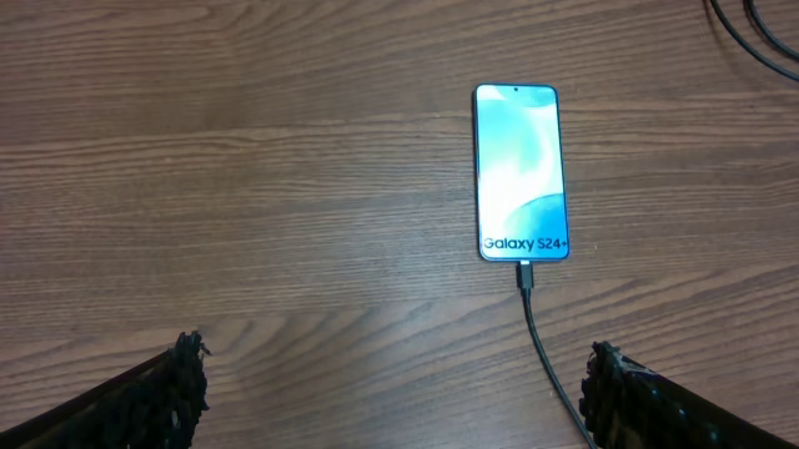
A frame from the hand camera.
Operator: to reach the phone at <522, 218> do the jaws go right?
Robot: yes
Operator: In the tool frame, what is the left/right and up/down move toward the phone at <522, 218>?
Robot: right 10.2 centimetres, down 7.2 centimetres
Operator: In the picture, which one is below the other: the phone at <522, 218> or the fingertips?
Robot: the fingertips
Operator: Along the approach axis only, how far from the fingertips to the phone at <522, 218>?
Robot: about 23.6 centimetres
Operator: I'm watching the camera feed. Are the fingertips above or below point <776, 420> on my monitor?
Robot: above
